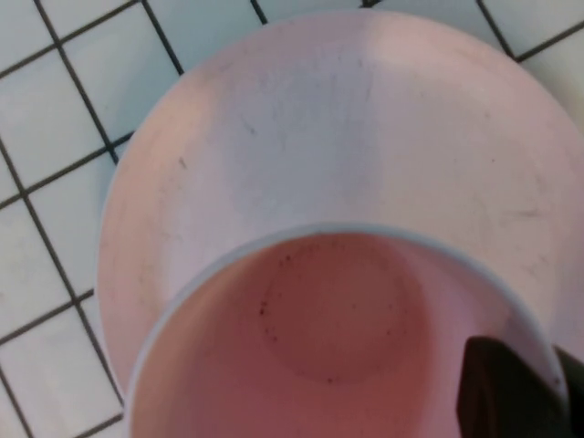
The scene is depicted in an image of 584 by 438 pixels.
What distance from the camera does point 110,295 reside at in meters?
0.24

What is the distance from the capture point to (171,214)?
9.92 inches

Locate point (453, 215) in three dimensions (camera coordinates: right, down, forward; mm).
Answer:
(74, -4, 241)

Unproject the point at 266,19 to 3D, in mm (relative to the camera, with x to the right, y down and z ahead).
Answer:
(-8, -97, 261)

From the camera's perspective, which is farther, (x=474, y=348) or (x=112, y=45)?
(x=112, y=45)

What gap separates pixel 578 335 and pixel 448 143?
0.317 feet

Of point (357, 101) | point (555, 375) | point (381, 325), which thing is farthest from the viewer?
point (357, 101)

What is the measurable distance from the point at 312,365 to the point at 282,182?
0.08 meters

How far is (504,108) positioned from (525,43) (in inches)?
1.43

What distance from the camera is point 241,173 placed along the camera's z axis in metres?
0.25

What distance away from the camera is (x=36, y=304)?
266 mm

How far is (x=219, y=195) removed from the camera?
25.1cm

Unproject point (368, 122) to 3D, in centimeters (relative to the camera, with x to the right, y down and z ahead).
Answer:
(3.7, -4.6, 24.7)

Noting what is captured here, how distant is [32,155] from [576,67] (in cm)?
25.6

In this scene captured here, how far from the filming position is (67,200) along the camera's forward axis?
0.867 feet

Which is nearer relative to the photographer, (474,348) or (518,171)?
(474,348)

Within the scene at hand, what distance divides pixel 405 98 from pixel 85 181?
0.504 feet

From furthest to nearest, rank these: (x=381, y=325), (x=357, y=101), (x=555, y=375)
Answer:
(x=357, y=101) > (x=381, y=325) > (x=555, y=375)

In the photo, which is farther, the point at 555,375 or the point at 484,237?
the point at 484,237

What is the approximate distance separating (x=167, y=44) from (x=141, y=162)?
0.06 m

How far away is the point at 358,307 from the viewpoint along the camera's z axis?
21.9 cm

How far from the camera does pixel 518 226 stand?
0.24 metres

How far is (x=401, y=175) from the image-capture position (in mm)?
244
